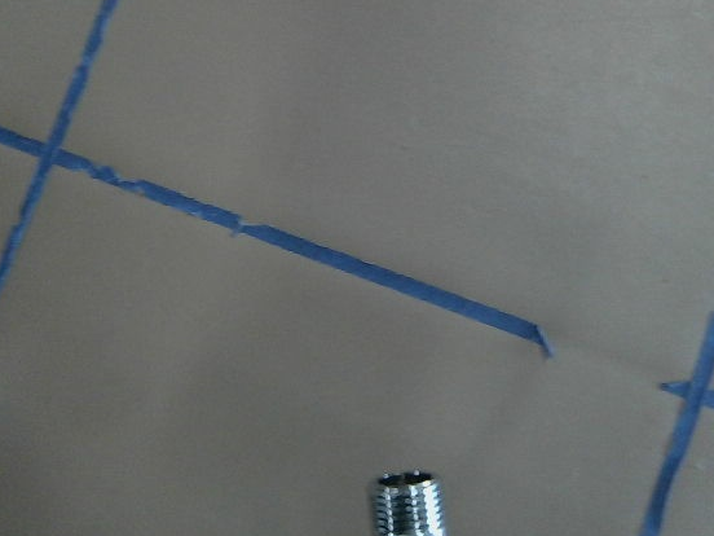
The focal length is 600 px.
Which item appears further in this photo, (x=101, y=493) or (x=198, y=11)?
(x=198, y=11)

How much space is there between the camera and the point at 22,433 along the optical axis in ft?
1.200

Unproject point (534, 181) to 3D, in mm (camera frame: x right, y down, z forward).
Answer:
(105, -51, 351)

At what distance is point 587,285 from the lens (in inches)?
13.45

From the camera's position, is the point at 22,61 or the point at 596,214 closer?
the point at 596,214

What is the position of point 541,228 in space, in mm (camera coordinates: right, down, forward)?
(108, -23, 348)

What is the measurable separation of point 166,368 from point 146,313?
1.39 inches

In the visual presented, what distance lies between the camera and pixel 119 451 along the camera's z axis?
0.359 meters

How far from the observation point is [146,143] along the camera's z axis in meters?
0.379

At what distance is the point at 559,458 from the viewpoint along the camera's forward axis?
0.332 meters

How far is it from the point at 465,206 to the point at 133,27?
0.242 metres

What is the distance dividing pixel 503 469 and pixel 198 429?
0.586 feet

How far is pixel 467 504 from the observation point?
335mm

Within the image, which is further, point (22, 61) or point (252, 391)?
point (22, 61)

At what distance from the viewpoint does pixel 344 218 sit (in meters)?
0.361

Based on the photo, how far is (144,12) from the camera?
0.389 meters

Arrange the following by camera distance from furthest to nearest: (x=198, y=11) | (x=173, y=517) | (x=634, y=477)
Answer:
1. (x=198, y=11)
2. (x=173, y=517)
3. (x=634, y=477)

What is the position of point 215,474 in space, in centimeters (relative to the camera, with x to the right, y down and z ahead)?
(-8.3, 12.1, 35.2)

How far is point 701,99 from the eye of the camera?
347 mm

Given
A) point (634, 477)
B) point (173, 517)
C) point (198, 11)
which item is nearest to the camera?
point (634, 477)

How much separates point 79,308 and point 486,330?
0.248 m

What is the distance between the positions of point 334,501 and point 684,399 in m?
0.204

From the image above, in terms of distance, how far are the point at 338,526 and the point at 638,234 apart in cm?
23.9
